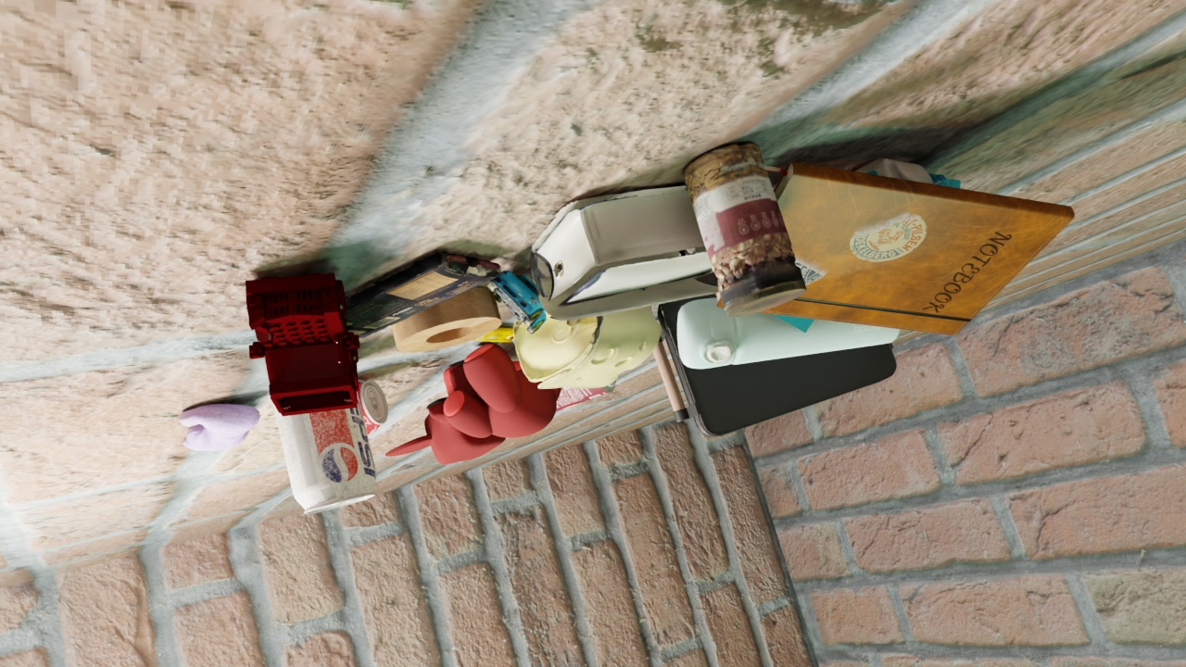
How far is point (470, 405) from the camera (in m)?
0.95
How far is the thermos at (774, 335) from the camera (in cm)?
79.6
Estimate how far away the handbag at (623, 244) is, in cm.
66.9
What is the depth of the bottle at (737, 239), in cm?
57.8
